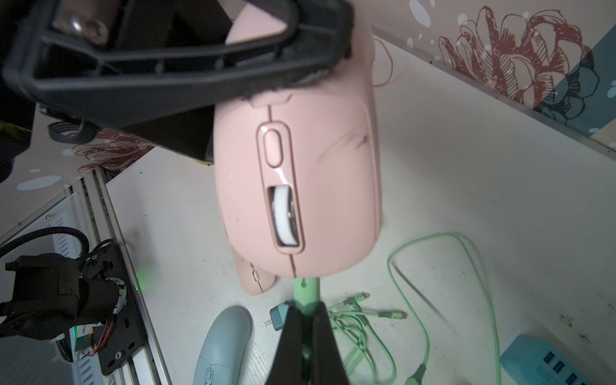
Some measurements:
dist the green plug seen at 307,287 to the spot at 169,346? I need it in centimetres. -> 39 cm
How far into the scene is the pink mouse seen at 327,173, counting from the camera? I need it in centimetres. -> 6 cm
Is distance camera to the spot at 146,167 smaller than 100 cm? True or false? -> true
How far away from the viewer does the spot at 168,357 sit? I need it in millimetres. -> 332 mm
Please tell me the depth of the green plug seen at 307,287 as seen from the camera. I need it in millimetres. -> 84 mm
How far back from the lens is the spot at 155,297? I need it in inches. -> 15 in
